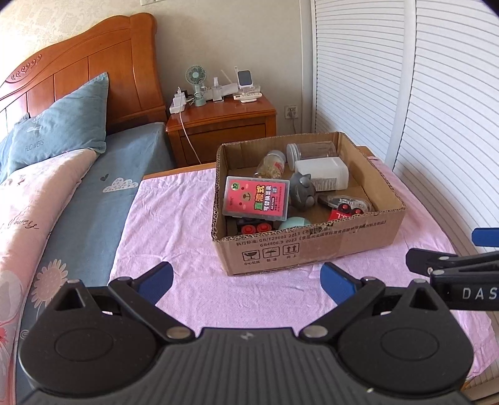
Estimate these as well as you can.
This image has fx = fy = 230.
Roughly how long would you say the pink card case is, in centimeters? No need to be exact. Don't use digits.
Nine centimetres
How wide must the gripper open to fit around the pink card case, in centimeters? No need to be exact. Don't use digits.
Five centimetres
